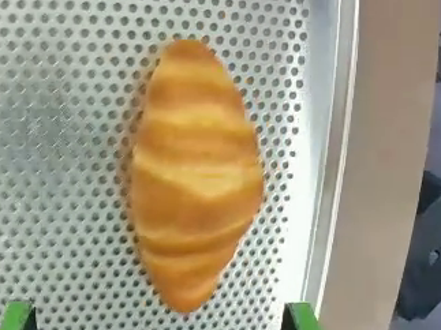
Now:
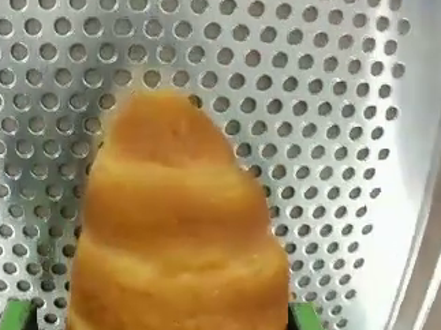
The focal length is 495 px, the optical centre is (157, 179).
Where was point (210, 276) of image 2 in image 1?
[221, 121]
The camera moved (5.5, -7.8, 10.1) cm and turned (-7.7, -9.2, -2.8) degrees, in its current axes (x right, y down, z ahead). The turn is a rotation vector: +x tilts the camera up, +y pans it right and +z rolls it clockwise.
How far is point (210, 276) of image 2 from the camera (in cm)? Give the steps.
Match in image 1: (221, 121)
Lens distortion: small
Without the rotation = (221, 121) rotated by (7.7, 9.2, 2.8) degrees = (312, 54)
Disparity in y = 54 - 276 = -222 px
Pixels from centre = 54 - 179 = -125 px
Depth = (focal length * move down - pixels from centre * move ahead) / disparity = (495 * (-7.8) - (-125) * 10.1) / (-222) = (-3861 - (-1262.5)) / (-222) = -2598.5 / (-222) = 11.7 cm
